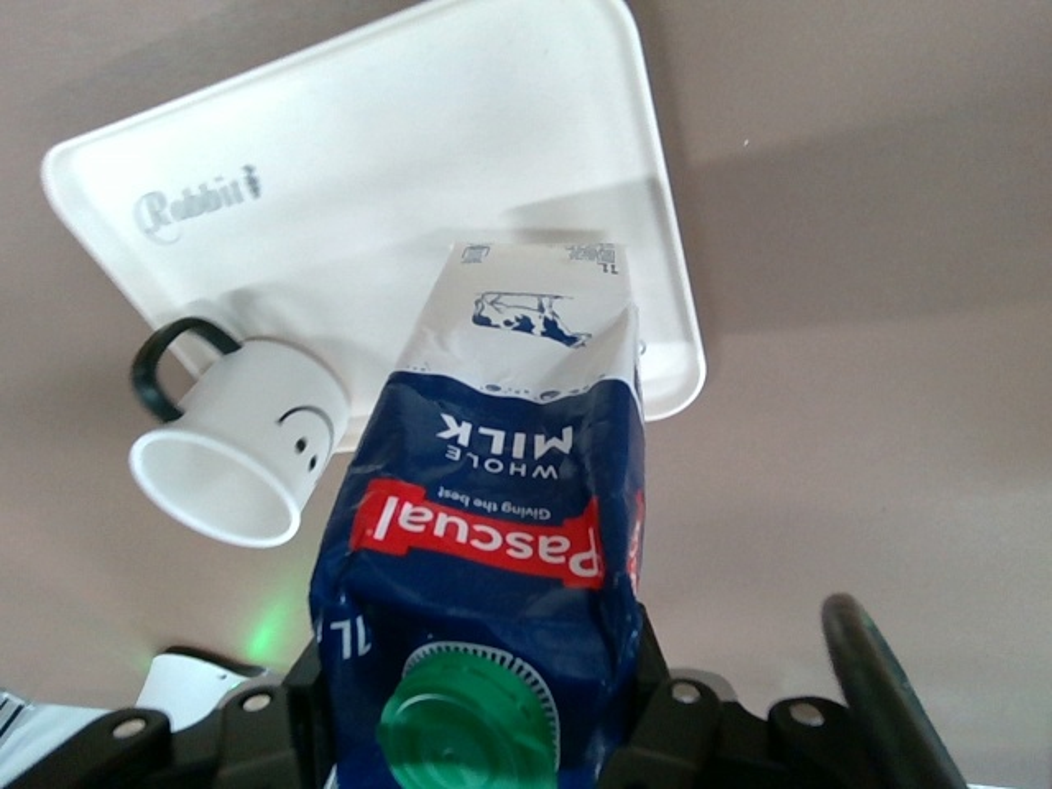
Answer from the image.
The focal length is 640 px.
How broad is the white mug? 104mm
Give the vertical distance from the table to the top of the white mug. 91mm
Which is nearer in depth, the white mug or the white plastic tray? the white plastic tray
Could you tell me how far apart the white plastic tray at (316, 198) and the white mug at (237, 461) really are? 169mm
